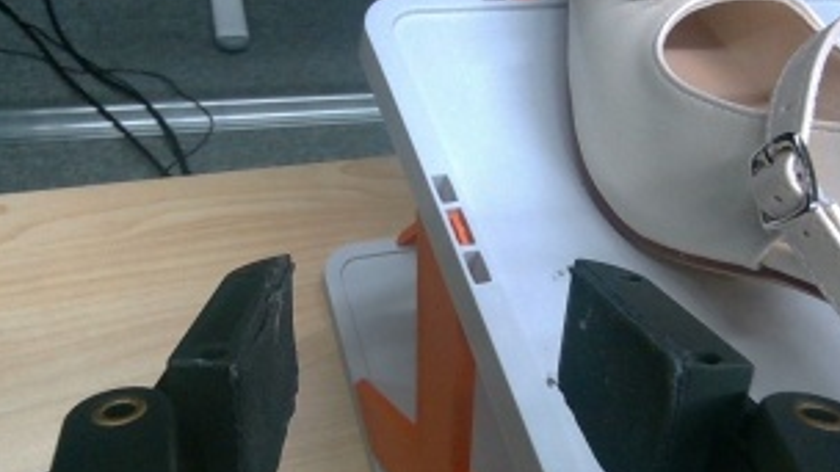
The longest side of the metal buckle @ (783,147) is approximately 0.6in.
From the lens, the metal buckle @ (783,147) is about 4.6in away.
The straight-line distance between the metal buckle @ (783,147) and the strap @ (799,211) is 0.5in.
